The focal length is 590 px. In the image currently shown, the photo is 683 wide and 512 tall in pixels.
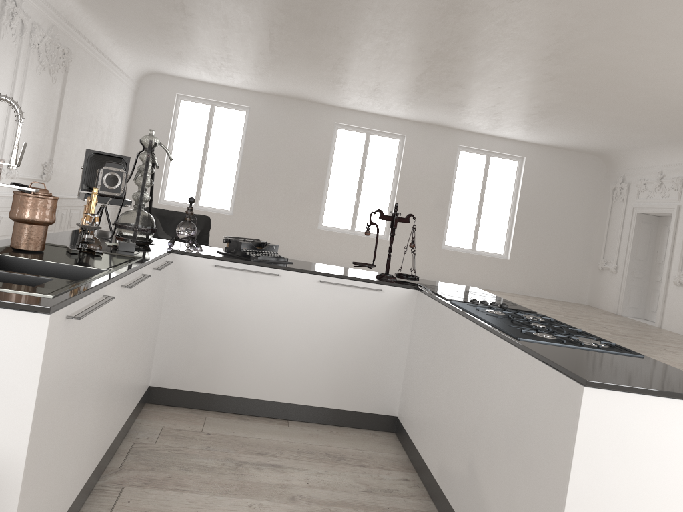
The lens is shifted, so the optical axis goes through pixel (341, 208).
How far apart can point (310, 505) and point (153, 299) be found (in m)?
1.25

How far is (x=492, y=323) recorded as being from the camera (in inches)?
96.9

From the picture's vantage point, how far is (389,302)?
11.5ft

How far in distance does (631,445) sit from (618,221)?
14.0 meters

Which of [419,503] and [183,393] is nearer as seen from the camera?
[419,503]

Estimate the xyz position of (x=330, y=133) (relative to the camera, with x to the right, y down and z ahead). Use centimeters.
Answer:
(-27, -184, 1429)

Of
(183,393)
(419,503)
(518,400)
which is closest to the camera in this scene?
(518,400)

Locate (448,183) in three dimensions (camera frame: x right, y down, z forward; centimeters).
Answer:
(266, -64, 1465)

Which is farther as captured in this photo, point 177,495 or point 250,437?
point 250,437

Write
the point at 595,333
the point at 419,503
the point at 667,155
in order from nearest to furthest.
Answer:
the point at 419,503 < the point at 595,333 < the point at 667,155

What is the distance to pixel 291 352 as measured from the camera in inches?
136

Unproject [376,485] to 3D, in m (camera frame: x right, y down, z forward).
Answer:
(0.17, 1.31, 2.79)

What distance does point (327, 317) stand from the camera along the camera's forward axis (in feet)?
11.4

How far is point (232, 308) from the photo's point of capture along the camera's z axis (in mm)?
3399

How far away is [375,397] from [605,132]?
10487 mm

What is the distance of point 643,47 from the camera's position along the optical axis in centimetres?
707

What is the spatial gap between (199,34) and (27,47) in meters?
2.79

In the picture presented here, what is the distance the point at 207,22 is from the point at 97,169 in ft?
11.3

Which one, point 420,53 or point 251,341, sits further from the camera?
point 420,53

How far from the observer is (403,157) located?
1451cm

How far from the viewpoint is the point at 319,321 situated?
11.4 ft

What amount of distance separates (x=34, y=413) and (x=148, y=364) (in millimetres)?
1743

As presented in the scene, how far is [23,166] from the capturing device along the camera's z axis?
822 centimetres
